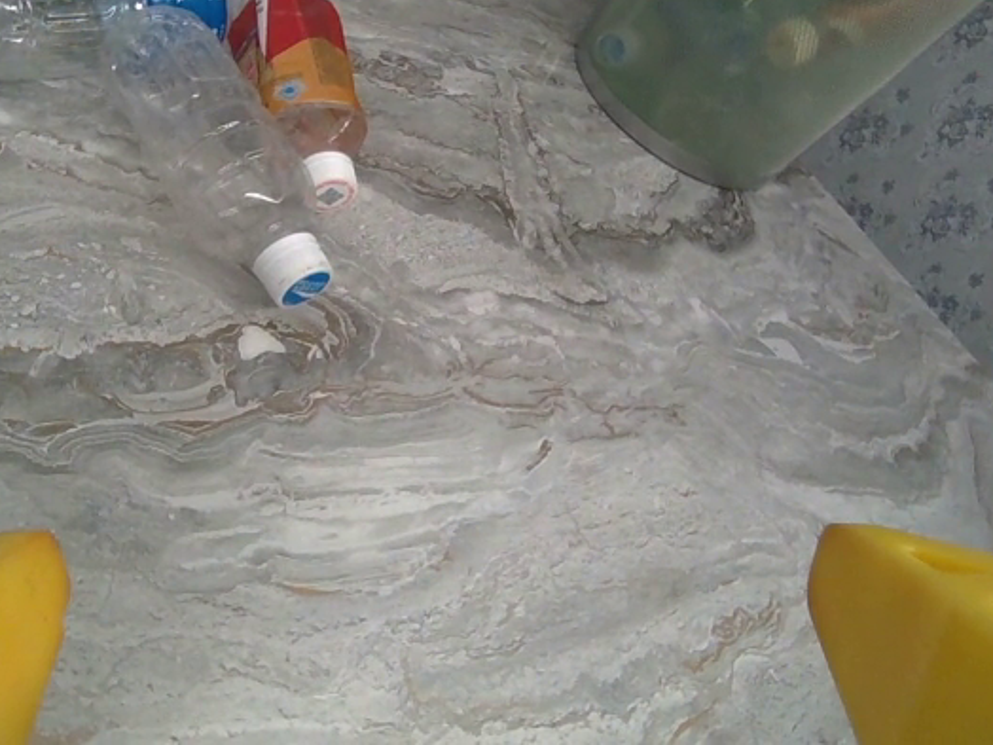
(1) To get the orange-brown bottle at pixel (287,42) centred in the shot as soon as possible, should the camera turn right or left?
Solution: Left.
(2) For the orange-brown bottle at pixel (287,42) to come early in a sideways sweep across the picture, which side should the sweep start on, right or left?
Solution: Left.
